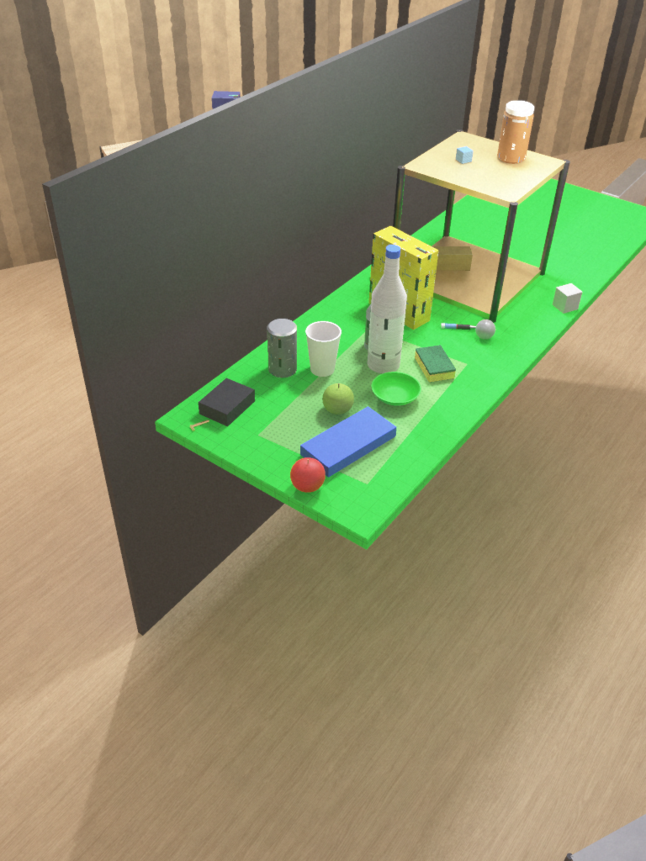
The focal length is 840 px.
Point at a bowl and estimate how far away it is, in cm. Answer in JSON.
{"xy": [396, 388], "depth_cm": 188.6}
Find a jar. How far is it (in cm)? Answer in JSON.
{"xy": [516, 132], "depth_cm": 198.9}
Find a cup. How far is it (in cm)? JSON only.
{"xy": [323, 346], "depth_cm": 185.0}
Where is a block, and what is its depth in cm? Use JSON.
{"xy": [464, 155], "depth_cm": 202.6}
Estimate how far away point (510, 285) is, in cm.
219.7
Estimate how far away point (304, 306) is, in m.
2.463
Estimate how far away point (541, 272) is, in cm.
225.9
